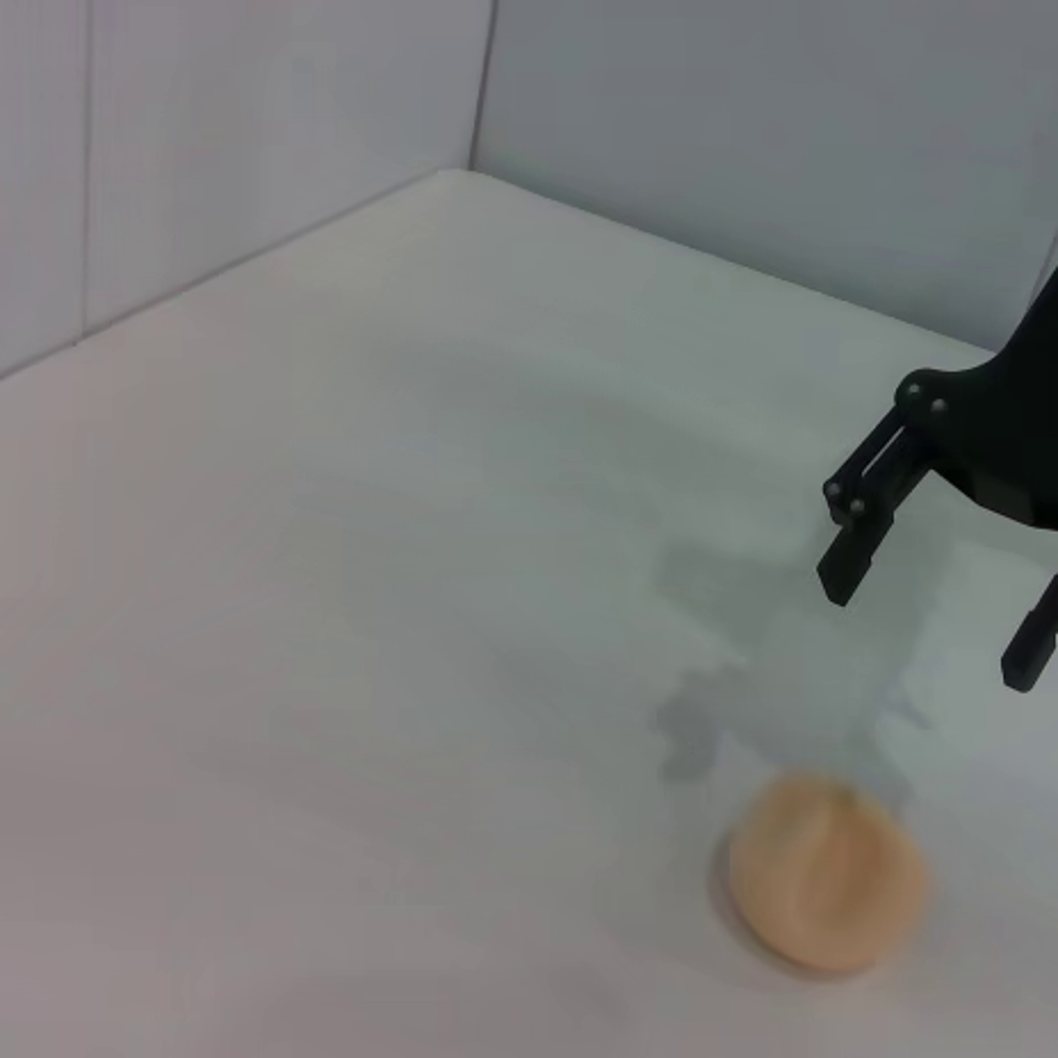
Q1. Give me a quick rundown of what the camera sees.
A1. A pale, mostly empty surface meets light grey walls or panels at a corner in the back. A blurry, round, orange-tan object sits toward the lower right. Part of a black gripper reaches in from the right edge, with soft shadows on the surface below it.

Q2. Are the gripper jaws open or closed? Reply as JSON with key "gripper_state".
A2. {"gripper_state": "open"}

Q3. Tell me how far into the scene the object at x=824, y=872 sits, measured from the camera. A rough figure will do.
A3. Its depth is about 45 centimetres.

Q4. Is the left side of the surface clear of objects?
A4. Yes, it's clear.

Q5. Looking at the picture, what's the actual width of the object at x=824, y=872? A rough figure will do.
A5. About 7 centimetres, judging by the image.

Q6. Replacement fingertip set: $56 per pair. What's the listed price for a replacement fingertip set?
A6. $56 per pair

